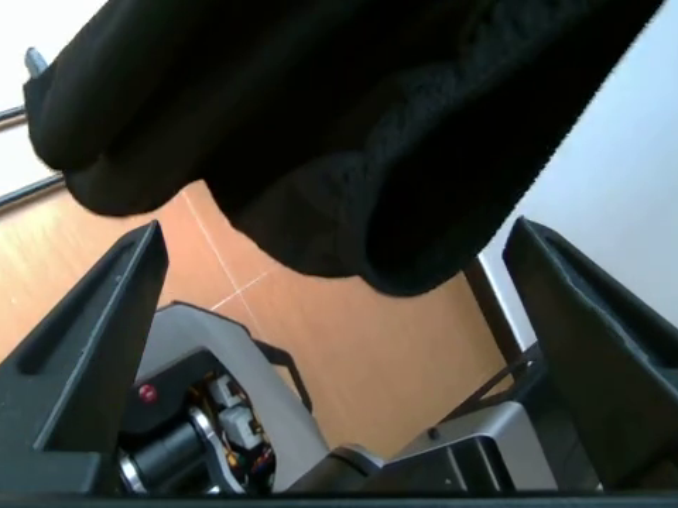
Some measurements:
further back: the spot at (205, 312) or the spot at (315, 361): The spot at (315, 361).
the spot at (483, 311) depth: 1.72 m.
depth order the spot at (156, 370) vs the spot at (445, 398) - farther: The spot at (445, 398).
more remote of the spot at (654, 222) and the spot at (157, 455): The spot at (654, 222).
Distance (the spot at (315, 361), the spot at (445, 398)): 0.55 m.
